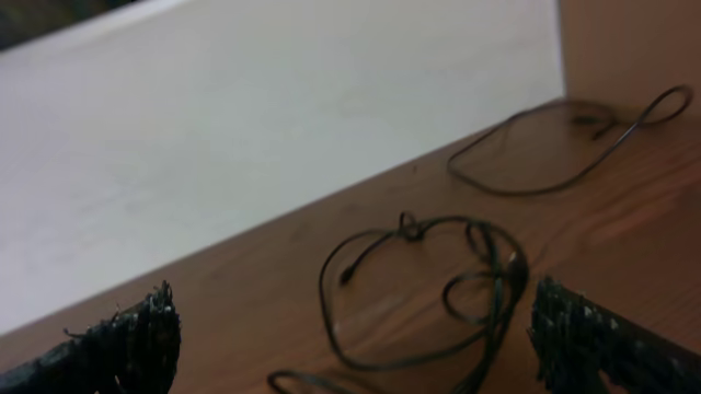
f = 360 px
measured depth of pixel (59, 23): 47.5 cm
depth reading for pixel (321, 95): 56.8 cm
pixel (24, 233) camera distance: 53.7 cm
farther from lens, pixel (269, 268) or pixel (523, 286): pixel (269, 268)
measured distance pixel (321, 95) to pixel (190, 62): 19.8 cm
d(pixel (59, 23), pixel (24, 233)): 31.5 cm
